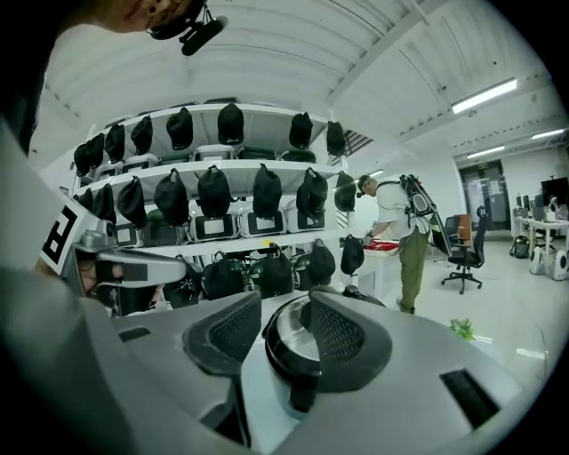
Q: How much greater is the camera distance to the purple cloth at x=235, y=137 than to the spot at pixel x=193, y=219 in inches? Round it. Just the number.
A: no purple cloth visible
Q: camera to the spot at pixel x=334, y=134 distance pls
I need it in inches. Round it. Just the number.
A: 30
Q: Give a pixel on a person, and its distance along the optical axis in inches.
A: x=405, y=239, 37 inches
